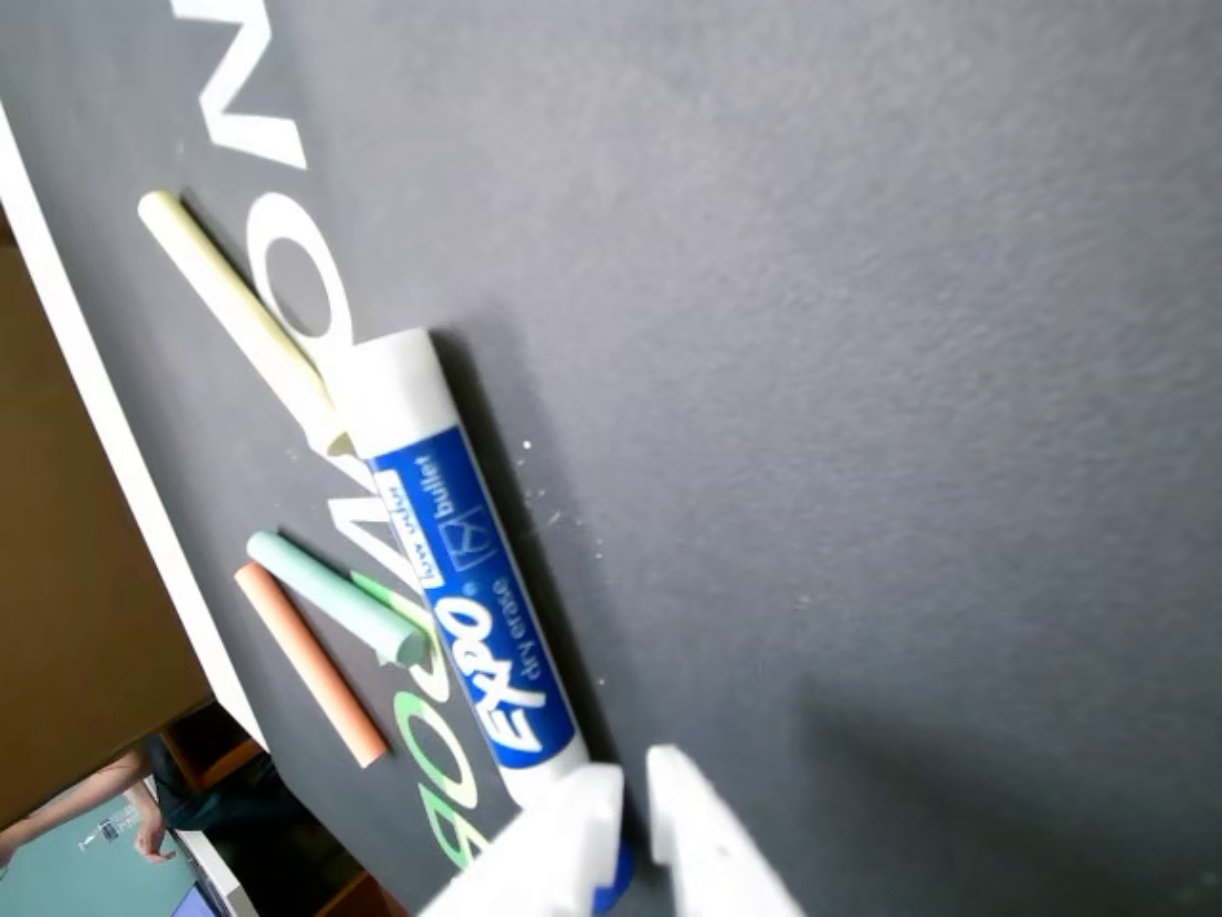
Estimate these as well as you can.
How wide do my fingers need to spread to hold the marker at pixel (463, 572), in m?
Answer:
Around 0.016 metres, I'd say.
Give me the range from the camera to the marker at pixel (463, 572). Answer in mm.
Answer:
Estimated at 114 millimetres.
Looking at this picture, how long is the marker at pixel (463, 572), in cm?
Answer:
About 8.3 centimetres.
